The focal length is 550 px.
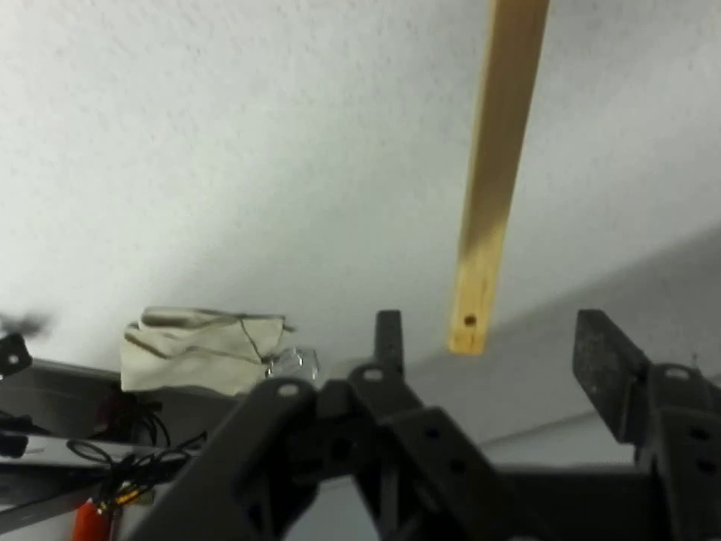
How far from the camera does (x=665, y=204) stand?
1.325 feet

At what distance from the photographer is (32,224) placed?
1.293ft

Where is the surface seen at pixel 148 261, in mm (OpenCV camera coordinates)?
(-165, -7, 439)

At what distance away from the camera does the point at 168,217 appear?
39.3 cm

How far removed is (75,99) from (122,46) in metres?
0.049

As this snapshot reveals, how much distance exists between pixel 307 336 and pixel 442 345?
0.495 ft

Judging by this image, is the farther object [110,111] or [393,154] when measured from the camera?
[393,154]

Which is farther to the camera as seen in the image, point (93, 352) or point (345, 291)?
point (93, 352)

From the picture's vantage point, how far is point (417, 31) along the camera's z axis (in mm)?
272

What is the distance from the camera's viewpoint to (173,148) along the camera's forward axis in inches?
13.22

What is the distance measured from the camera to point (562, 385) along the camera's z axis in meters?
0.519

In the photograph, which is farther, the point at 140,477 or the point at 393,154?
the point at 140,477

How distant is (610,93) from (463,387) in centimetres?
37.8

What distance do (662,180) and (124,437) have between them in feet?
2.666

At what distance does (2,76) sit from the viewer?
290 millimetres

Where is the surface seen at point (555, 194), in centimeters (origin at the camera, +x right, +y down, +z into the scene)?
(14.0, -5.4, 38.9)

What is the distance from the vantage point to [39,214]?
1.262 ft

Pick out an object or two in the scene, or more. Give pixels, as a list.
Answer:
- ladle [495,173]
